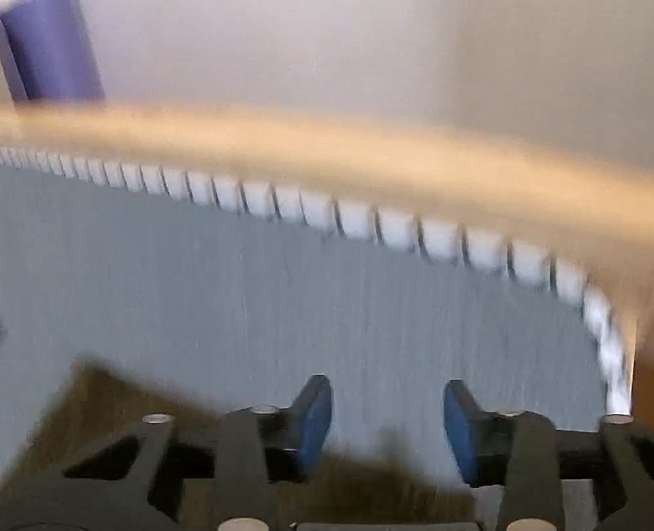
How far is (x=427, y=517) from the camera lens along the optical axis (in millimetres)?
183

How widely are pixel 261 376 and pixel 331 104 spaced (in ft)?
2.021

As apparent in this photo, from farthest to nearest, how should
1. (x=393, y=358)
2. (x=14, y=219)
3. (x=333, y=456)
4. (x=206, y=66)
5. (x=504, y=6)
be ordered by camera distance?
(x=206, y=66)
(x=504, y=6)
(x=14, y=219)
(x=393, y=358)
(x=333, y=456)

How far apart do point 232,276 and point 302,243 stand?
5.3 centimetres

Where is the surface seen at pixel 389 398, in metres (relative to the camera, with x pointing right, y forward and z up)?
(0.029, 0.231, -0.064)

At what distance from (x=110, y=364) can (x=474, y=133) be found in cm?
60.0

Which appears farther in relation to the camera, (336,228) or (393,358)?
(336,228)

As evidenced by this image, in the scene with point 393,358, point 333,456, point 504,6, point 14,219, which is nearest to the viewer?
point 333,456

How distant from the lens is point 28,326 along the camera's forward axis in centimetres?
31.0

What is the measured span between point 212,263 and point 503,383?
20.6cm

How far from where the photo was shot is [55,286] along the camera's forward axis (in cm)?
34.2

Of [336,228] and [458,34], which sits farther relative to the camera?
[458,34]

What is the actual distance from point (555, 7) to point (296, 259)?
50.3 cm

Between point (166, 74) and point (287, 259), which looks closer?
point (287, 259)

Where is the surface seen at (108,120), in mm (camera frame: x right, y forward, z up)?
(-246, 492, 159)

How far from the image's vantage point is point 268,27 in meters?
0.744

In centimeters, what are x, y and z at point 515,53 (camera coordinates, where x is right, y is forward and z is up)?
(24.9, 59.3, 29.2)

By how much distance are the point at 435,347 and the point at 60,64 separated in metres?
1.047

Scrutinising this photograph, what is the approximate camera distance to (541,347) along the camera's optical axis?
23.8 cm

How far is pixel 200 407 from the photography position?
24.2 centimetres

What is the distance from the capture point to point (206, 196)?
1.335ft

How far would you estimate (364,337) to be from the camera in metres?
0.264

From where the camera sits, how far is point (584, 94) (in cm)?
57.7
